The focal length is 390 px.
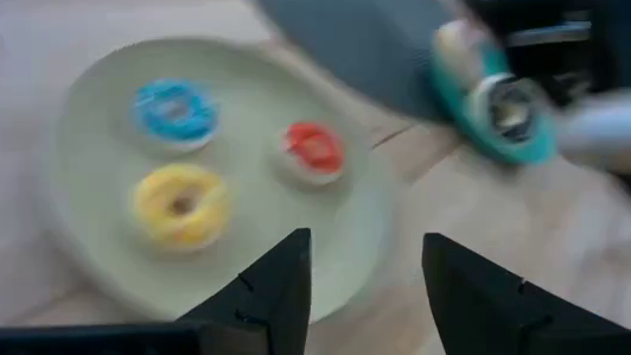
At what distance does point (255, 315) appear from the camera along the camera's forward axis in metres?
0.061

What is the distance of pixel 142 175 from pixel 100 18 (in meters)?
0.125

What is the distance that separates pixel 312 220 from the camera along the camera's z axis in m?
0.269

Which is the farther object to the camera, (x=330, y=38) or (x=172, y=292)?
(x=330, y=38)

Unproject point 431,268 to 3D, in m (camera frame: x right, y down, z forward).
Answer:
(0.030, 0.023, 0.097)

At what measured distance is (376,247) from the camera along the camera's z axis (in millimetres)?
260

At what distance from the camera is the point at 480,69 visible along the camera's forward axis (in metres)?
0.436

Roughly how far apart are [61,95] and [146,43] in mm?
59

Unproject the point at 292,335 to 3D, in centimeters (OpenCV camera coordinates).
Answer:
(-0.4, 3.1, 7.5)

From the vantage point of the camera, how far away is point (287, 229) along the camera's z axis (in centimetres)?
25.5

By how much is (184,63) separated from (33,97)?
8.8 cm

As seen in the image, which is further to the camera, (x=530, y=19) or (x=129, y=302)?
(x=530, y=19)

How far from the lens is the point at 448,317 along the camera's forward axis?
0.086 m

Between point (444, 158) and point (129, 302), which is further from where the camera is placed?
point (444, 158)

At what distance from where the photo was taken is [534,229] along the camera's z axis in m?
0.445

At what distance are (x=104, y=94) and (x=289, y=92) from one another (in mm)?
132

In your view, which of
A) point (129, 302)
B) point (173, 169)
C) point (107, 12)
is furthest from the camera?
point (107, 12)

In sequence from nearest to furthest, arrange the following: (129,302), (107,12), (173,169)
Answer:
(129,302), (173,169), (107,12)

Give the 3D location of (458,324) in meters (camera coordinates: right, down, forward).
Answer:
(0.031, 0.032, 0.082)

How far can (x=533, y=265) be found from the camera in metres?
0.406

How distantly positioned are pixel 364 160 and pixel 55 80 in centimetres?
20.8

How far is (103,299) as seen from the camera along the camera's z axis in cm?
19.1

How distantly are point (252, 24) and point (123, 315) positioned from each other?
25.9 cm
